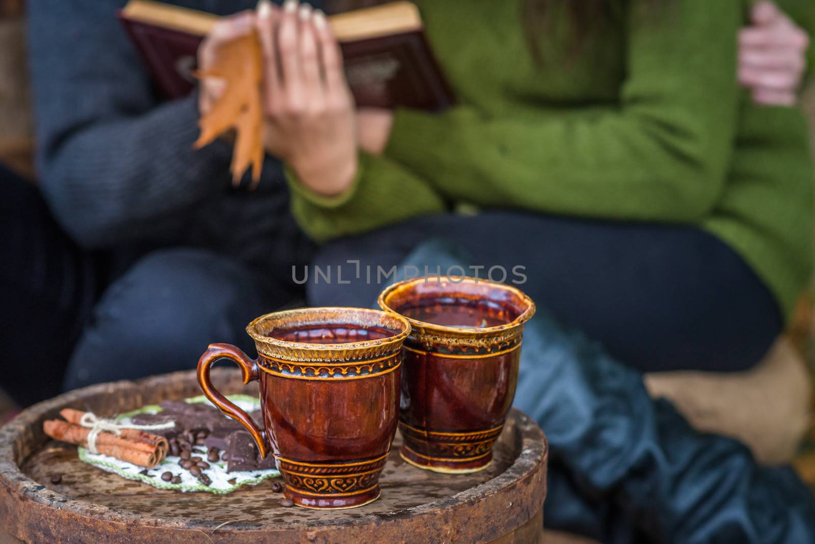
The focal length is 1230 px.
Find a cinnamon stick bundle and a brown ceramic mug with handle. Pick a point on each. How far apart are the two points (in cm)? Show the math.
Cinnamon stick bundle: pixel (108, 443), depth ≈ 73.4 cm
Brown ceramic mug with handle: pixel (322, 398), depth ≈ 63.9 cm
Difference in the image plane ≈ 13.9 cm
Depth difference = 73.4 - 63.9 = 9.5 cm
Distance = √(difference in the image plane² + depth difference²) = √(13.9² + 9.5²) = 16.8 cm
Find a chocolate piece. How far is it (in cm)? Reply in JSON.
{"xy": [245, 454], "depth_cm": 71.7}
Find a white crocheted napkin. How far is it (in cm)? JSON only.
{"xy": [173, 465], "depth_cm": 72.3}
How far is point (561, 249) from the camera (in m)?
1.093
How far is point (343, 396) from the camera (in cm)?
64.1
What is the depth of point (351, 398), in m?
0.642
